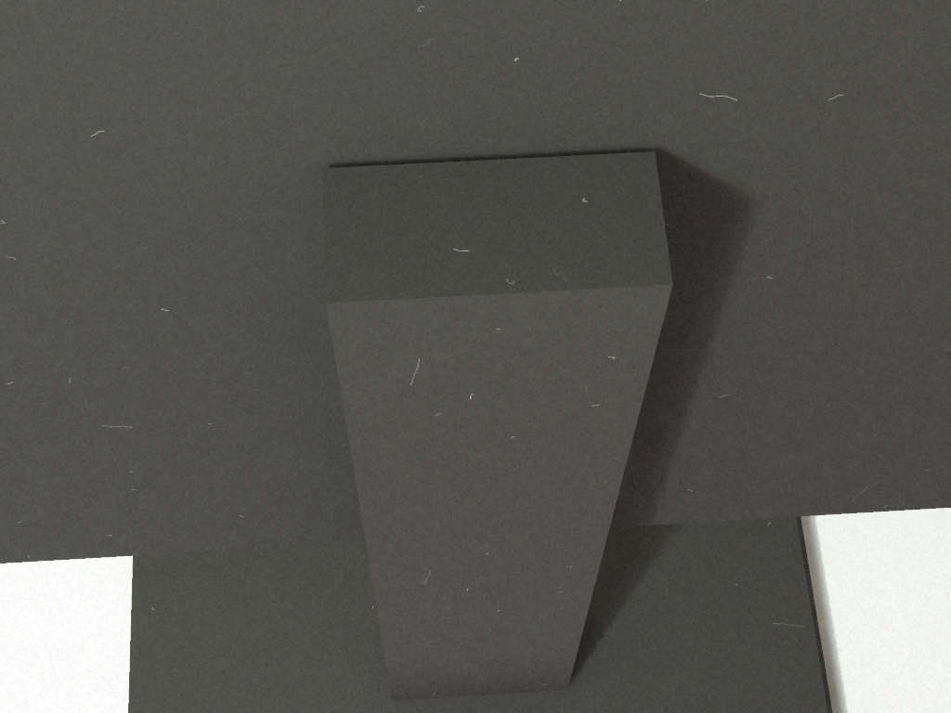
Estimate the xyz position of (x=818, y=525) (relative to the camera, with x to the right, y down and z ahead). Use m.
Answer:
(0.115, 0.057, 0.528)

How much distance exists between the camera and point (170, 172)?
259 mm

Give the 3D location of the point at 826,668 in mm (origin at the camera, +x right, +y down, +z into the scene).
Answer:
(113, 101, 507)

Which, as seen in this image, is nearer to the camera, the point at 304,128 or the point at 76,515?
the point at 304,128

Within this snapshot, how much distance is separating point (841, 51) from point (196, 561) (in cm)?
32.7

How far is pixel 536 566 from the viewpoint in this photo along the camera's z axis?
0.377 m

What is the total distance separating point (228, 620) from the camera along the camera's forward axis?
1.647ft

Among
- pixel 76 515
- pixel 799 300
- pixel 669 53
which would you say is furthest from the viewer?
pixel 76 515

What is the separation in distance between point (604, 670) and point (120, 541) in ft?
0.535

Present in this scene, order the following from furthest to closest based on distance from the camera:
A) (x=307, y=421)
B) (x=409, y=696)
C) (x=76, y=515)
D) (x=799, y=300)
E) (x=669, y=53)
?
(x=409, y=696)
(x=76, y=515)
(x=307, y=421)
(x=799, y=300)
(x=669, y=53)

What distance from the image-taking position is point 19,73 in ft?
0.763

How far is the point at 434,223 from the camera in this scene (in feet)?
0.834

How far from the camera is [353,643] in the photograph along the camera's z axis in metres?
0.499

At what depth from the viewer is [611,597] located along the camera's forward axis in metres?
0.506

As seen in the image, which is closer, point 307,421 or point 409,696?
point 307,421

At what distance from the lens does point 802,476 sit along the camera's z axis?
41.0 cm

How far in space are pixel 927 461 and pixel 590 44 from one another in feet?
0.692

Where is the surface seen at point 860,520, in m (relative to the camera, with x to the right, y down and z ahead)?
(0.129, 0.055, 0.529)

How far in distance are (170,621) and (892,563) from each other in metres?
0.238

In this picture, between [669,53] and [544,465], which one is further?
[544,465]

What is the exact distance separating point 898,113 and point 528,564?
0.520 ft

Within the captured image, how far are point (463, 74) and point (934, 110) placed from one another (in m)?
0.079

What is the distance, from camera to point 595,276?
250mm
